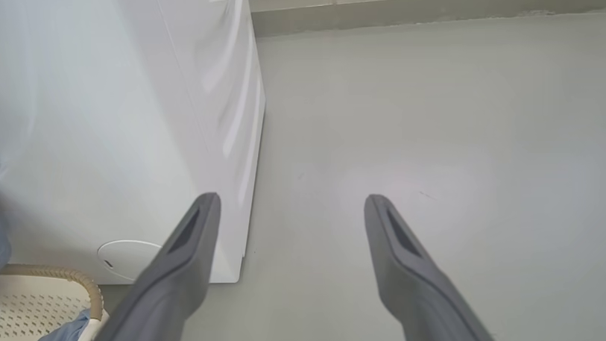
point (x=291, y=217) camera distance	577 millimetres.
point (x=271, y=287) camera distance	494 millimetres.
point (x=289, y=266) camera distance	516 millimetres.
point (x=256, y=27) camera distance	1024 millimetres.
